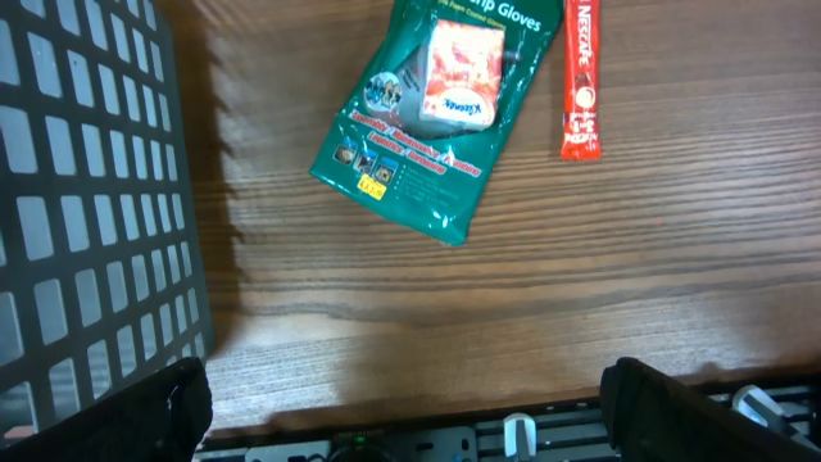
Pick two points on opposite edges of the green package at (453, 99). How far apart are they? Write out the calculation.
Actual span ≈ 12.4 cm
Edge pixels: (369, 63), (512, 125)
Apparent span = sqrt((512 - 369)^2 + (125 - 63)^2) = 156 px
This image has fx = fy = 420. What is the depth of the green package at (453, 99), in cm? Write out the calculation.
Depth = focal length * actual span / apparent span = 420 * 12.4 / 156 = 33.4 cm
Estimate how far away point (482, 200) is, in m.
0.360
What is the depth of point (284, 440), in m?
0.370
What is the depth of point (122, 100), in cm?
24.4
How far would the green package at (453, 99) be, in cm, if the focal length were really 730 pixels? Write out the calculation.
Depth = focal length * actual span / apparent span = 730 * 12.4 / 156 = 58.0 cm
